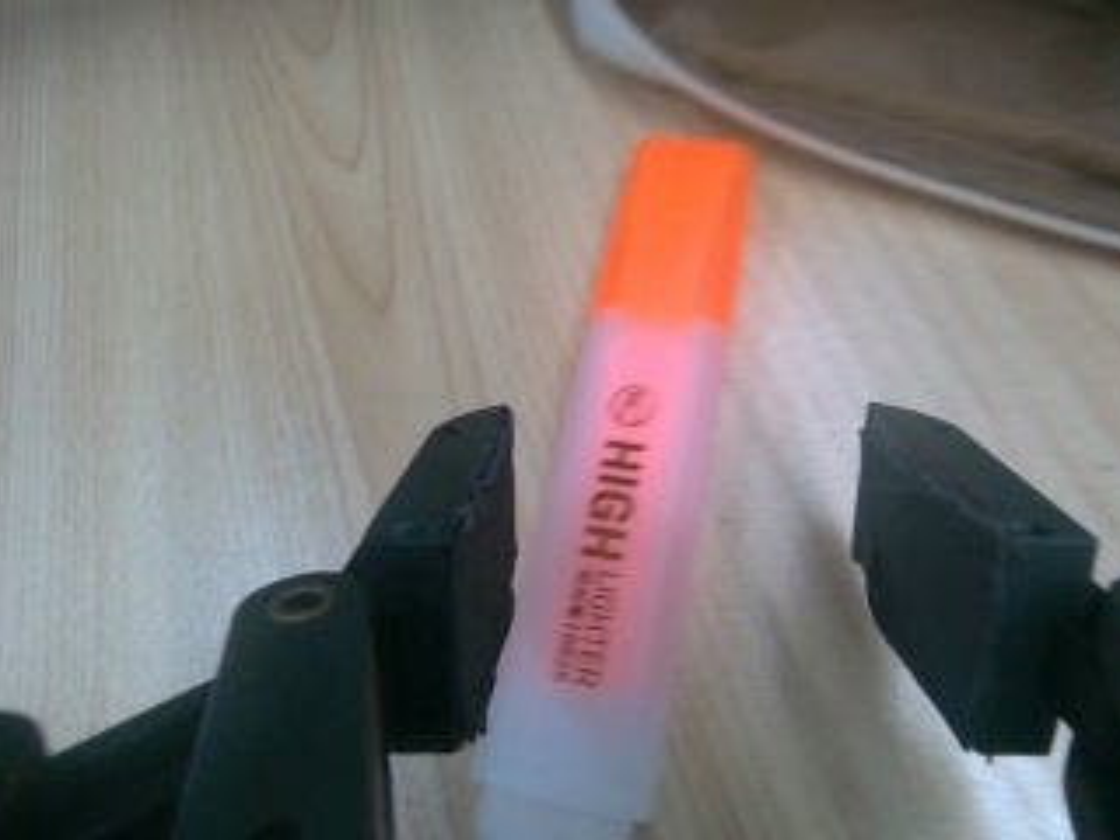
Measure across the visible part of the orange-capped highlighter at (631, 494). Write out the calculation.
Actual span ≈ 2.4 cm
Endpoints: (552, 482), (701, 506)
Span in the image = √((701 − 552)² + (506 − 482)²) = 151 px
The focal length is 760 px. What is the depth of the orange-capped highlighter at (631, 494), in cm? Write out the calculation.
Depth = focal length × actual span ÷ span in the image = 760 × 2.4 ÷ 151 = 12.1 cm
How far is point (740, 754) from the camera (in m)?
0.110
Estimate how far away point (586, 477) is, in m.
0.116
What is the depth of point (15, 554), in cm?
13.7
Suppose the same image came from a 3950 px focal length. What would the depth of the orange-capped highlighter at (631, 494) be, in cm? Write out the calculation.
Depth = focal length × actual span ÷ span in the image = 3950 × 2.4 ÷ 151 = 62.8 cm
